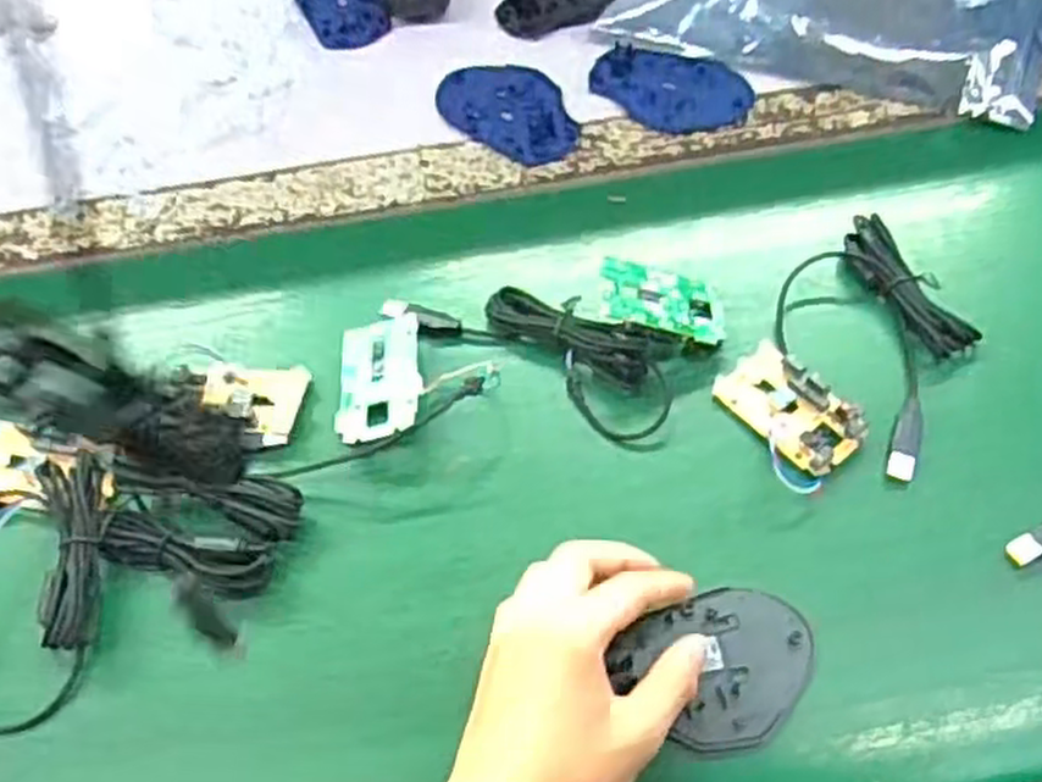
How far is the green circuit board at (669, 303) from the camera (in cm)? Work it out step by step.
Opposite edges: (600, 285), (722, 319)
Actual size ≈ 6.9 cm
Size in the image = √((722 - 600)² + (319 - 285)²) = 127 px
Focal length ≈ 950 px
Depth = focal length · actual size / size in the image = 950 · 6.9 / 127 = 51.6 cm
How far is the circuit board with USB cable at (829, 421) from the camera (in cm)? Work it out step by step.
Opposite edges: (779, 480), (964, 319)
Actual size ≈ 13.5 cm
Size in the image = √((964 - 779)² + (480 - 319)²) = 245 px
Depth = focal length · actual size / size in the image = 950 · 13.5 / 245 = 52.3 cm
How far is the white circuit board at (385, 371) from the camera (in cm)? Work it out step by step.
Opposite edges: (381, 318), (381, 440)
Actual size ≈ 6.6 cm
Size in the image = 440 - 318 = 122 px
Depth = focal length · actual size / size in the image = 950 · 6.6 / 122 = 51.4 cm
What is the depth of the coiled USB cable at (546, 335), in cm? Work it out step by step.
Opposite edges: (391, 301), (662, 428)
Actual size ≈ 16.8 cm
Size in the image = √((662 - 391)² + (428 - 301)²) = 299 px
Depth = focal length · actual size / size in the image = 950 · 16.8 / 299 = 53.4 cm
